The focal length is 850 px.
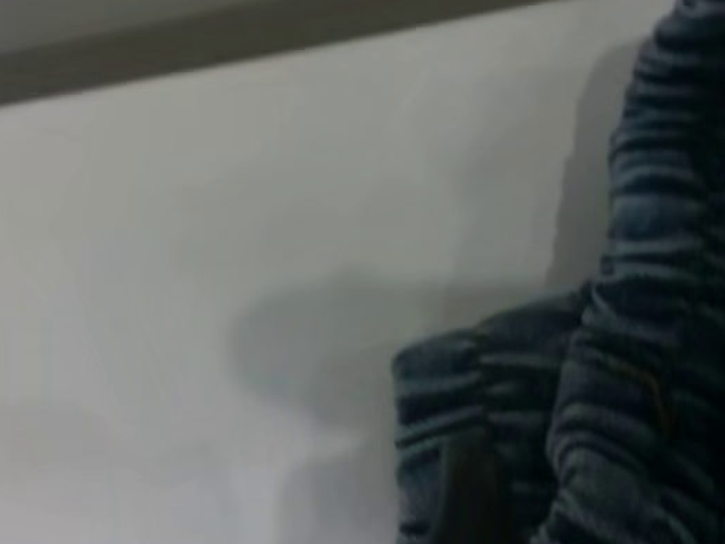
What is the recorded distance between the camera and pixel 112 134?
0.629 ft

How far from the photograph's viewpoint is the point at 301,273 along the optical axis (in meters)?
0.186

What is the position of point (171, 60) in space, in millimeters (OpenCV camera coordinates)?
(-44, -49, 200)

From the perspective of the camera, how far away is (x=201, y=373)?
0.183 metres

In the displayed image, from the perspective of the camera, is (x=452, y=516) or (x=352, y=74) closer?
(x=452, y=516)

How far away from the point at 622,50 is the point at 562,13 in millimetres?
16

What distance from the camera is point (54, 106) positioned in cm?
19.5

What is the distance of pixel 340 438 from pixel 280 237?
46mm

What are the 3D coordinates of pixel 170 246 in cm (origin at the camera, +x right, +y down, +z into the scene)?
(-4.2, -0.5, 18.7)

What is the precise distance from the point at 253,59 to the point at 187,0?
0.077 feet

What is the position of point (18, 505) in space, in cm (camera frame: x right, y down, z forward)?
(-7.2, 4.9, 17.9)

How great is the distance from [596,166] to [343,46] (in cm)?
6.2

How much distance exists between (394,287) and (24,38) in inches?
4.22

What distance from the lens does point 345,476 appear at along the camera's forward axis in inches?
6.99

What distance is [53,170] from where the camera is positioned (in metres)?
0.191

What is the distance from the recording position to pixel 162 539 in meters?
0.177

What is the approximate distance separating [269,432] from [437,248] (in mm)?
54

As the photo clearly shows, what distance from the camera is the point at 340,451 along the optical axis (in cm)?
17.9

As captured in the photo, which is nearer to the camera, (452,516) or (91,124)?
(452,516)

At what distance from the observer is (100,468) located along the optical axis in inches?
7.08
